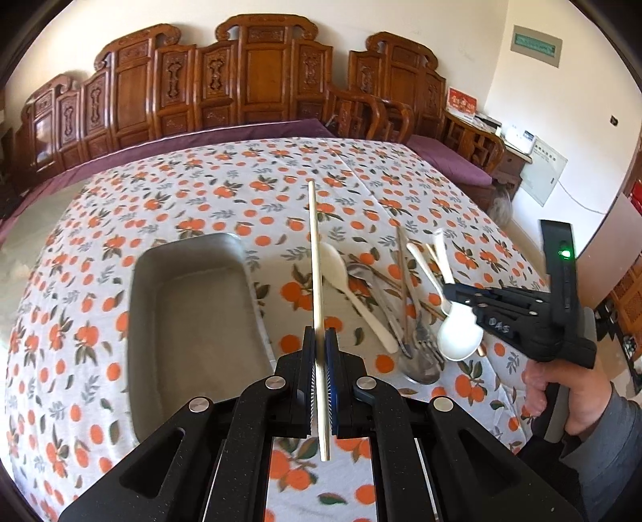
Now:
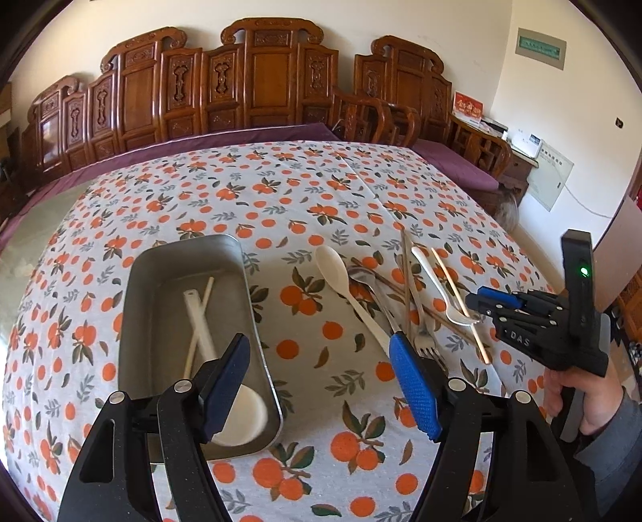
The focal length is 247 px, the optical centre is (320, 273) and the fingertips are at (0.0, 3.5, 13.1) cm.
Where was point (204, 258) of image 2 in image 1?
[206, 256]
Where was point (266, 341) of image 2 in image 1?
[269, 337]
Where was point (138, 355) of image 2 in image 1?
[142, 354]
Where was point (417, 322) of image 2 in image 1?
[414, 316]
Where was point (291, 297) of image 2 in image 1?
[292, 293]
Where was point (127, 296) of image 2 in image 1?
[131, 296]
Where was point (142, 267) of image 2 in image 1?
[144, 266]
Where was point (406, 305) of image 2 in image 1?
[403, 300]
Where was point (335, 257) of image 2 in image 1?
[333, 254]
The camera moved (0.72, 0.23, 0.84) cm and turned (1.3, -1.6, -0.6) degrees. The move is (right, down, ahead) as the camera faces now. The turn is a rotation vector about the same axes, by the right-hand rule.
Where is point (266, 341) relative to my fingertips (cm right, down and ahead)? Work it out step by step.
Same point in image 1: (269, 337)
Lens distortion: small
Without the rotation = (269, 337) rotated by (-1.3, 1.6, 0.6) degrees = (275, 342)
Parallax in x = 275 - 266 = 9 px, too small to triangulate
Estimated depth: about 22.7 cm
Right of the camera: about -5.2 cm
Down from the camera: about 6.6 cm
From the fingertips = (right, down, depth) - fingertips = (-5.2, 6.6, 22.7) - (0.0, 3.5, 13.1) = (-5.2, 3.1, 9.6) cm
Between the fingers? no
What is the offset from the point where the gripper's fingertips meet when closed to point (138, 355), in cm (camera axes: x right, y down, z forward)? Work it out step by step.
Same point in image 1: (142, 354)
Lens distortion: too large to triangulate
Estimated depth: about 17.0 cm
Right of the camera: about -16.5 cm
Down from the camera: about 7.4 cm
From the fingertips = (right, down, depth) - fingertips = (-16.5, 7.4, 17.0) - (0.0, 3.5, 13.1) = (-16.5, 3.9, 3.9) cm
Between the fingers? no
